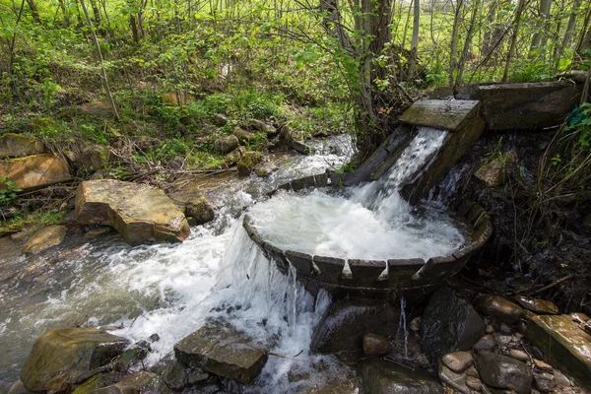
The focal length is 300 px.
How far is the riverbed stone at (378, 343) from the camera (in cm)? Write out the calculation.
Opposite edges: (362, 344), (391, 344)
Actual size ≈ 29.5 cm
Size in the image = 391 - 362 = 29 px
Depth = focal length × actual size / size in the image = 300 × 29.5 / 29 = 305.2 cm
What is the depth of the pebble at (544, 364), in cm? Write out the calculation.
Opposite edges: (533, 360), (553, 370)
Actual size ≈ 19.3 cm
Size in the image = √((553 - 533)² + (370 - 360)²) = 22 px
Depth = focal length × actual size / size in the image = 300 × 19.3 / 22 = 263.2 cm
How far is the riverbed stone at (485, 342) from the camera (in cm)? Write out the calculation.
Opposite edges: (473, 345), (496, 345)
Actual size ≈ 21.3 cm
Size in the image = 496 - 473 = 23 px
Depth = focal length × actual size / size in the image = 300 × 21.3 / 23 = 277.8 cm
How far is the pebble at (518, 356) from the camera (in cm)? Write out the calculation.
Opposite edges: (508, 351), (529, 359)
Actual size ≈ 20.1 cm
Size in the image = √((529 - 508)² + (359 - 351)²) = 22 px
Depth = focal length × actual size / size in the image = 300 × 20.1 / 22 = 274.1 cm
